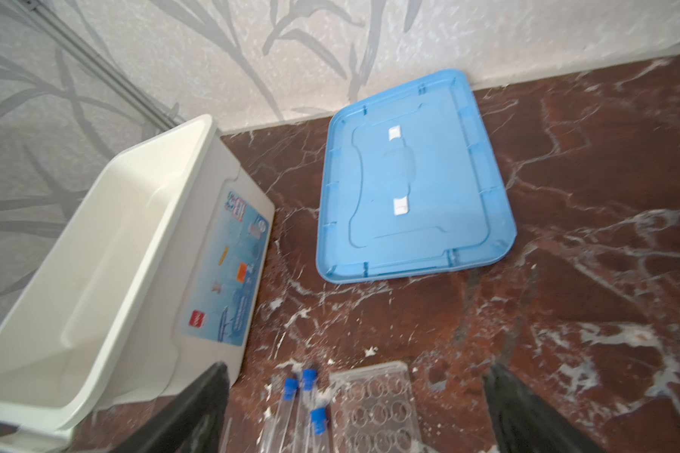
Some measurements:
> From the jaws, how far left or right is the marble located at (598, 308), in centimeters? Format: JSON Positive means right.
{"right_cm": 22.5}
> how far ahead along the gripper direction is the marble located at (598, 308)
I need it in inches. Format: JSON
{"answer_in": 4.4}
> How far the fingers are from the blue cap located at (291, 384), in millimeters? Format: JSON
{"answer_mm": 254}
